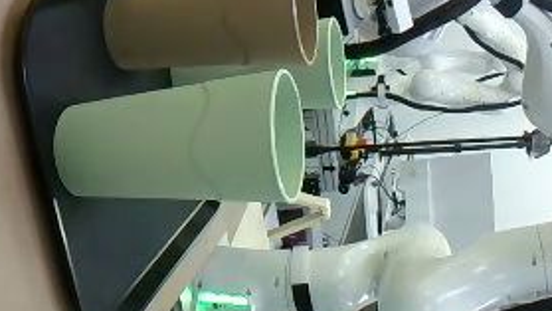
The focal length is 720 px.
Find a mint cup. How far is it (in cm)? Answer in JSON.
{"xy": [224, 137], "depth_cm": 41.6}
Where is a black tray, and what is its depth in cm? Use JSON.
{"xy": [119, 246], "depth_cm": 59.6}
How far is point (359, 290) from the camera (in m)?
1.011
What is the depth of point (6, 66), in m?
0.426
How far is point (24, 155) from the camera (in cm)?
44.5
